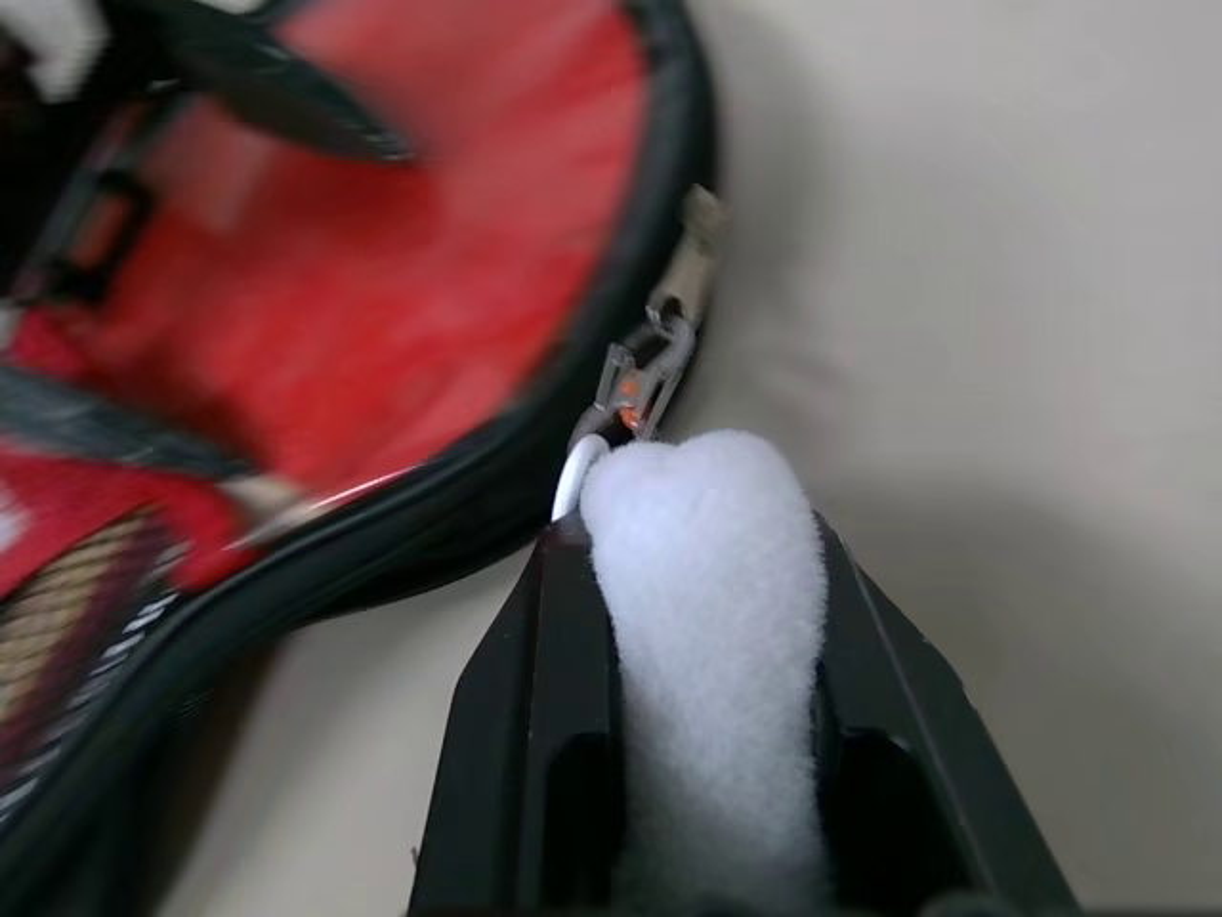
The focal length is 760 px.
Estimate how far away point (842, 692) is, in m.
0.061
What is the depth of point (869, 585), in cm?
7.3
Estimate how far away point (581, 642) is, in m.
0.065
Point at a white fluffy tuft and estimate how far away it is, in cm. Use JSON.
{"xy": [701, 526], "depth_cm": 6.9}
